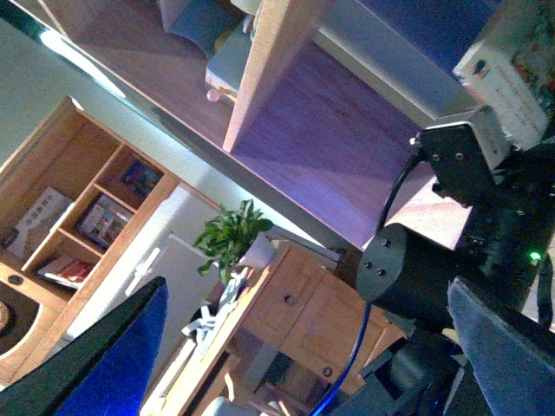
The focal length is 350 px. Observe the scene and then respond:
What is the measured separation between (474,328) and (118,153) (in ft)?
5.36

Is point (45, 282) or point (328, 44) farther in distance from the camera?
point (45, 282)

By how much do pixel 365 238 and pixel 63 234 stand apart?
1.34m

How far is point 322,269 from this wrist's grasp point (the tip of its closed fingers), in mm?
1485

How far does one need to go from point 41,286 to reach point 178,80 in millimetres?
1233

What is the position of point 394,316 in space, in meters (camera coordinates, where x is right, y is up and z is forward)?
(0.084, -0.076, 0.249)

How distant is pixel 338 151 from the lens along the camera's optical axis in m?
0.68

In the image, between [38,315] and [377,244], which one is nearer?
[377,244]

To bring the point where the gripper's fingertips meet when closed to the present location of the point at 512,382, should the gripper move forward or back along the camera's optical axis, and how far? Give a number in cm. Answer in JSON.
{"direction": "back", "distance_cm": 2.3}

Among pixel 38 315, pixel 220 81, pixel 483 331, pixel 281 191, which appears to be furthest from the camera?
pixel 38 315

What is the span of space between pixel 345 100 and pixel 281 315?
1041mm

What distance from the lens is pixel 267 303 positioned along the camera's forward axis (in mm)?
1467

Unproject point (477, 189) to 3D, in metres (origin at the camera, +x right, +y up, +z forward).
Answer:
(0.138, 0.016, 0.237)

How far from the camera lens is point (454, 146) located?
224 millimetres

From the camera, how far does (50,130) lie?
1415 millimetres

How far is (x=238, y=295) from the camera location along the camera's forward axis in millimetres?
1553

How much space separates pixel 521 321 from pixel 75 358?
0.319 feet

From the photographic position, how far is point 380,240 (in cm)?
24.4

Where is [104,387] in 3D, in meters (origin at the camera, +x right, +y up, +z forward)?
(-0.036, -0.036, 0.071)

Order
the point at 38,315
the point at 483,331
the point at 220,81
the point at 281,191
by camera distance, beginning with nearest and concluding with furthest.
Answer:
the point at 483,331 < the point at 220,81 < the point at 281,191 < the point at 38,315

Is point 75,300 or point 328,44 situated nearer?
point 328,44

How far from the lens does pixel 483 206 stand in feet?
0.79

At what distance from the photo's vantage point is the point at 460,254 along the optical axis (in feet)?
0.78

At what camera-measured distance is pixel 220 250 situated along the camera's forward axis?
4.529 ft

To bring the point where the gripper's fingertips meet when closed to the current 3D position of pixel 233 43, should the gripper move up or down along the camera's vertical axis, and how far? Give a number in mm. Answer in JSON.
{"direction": "up", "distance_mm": 271}

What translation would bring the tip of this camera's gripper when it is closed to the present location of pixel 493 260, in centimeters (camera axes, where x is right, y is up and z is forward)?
(13.4, -0.9, 12.5)

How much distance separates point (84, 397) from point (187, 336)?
1.69 metres
